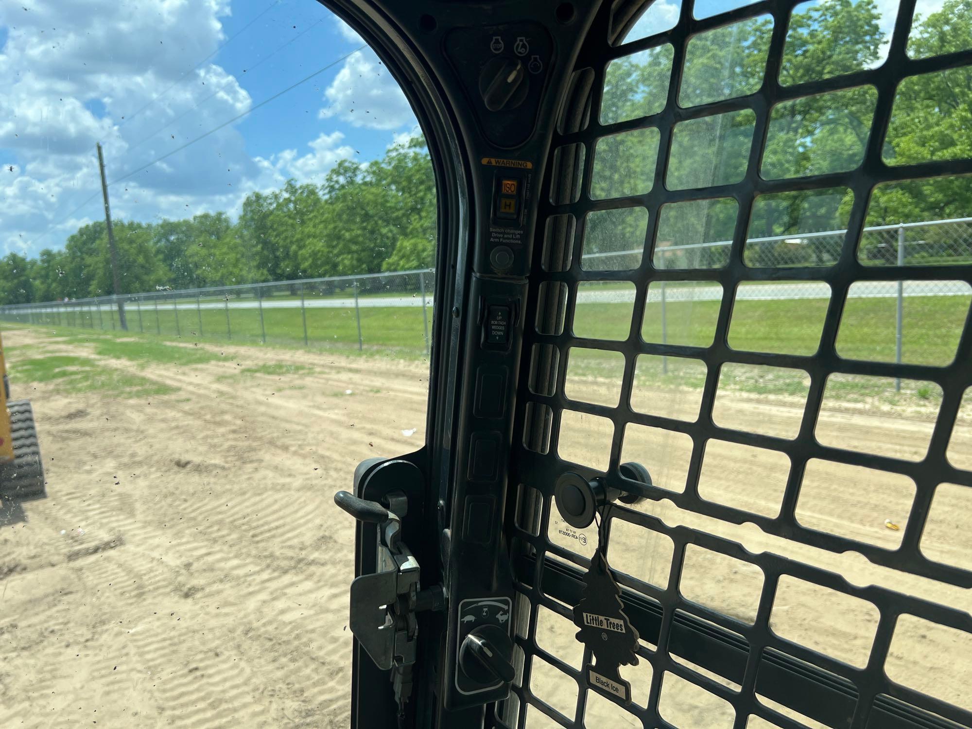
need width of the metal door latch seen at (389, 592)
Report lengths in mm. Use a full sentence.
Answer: A grasp on the metal door latch seen at (389, 592) requires a jaw opening of about 77 mm.
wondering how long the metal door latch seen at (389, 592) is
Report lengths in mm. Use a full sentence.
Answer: The span of the metal door latch seen at (389, 592) along its longest direction is 180 mm.
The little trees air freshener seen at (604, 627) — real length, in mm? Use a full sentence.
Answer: The real-world length of the little trees air freshener seen at (604, 627) comes to approximately 134 mm.
